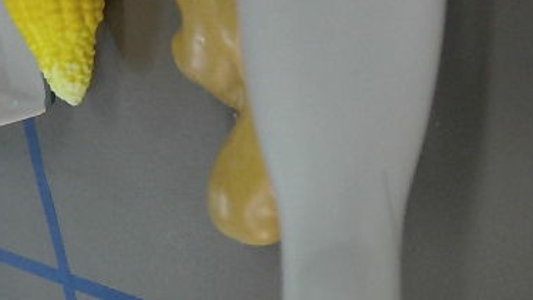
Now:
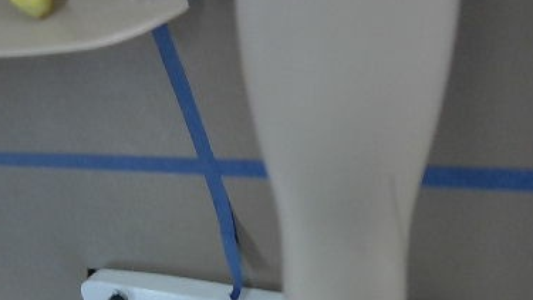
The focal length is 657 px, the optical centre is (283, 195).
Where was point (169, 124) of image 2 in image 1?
[41, 237]
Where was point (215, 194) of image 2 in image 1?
out of view
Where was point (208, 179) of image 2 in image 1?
[65, 289]
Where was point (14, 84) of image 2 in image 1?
out of view
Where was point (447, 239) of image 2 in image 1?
out of view
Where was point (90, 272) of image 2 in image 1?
out of view
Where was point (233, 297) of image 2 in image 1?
out of view
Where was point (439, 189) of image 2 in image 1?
out of view
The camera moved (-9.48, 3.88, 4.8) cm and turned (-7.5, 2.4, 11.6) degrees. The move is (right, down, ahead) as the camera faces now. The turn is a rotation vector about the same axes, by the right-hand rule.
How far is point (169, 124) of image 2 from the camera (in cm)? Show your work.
Match in image 1: (41, 237)
Lens distortion: small
Without the rotation = (41, 237) rotated by (7.5, -2.4, -11.6) degrees = (16, 203)
Parallax in x = 16 - 169 = -153 px
Pixels from centre = 16 - 283 = -267 px
Depth = (focal length * move right - pixels from centre * move ahead) / parallax = (657 * (-9.48) - (-267) * 4.8) / (-153) = (-6228.36 - (-1281.6)) / (-153) = -4946.76 / (-153) = 32.3 cm
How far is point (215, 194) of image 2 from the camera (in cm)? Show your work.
Match in image 1: out of view, so can't triangulate
Estimated depth ~ 33.5 cm
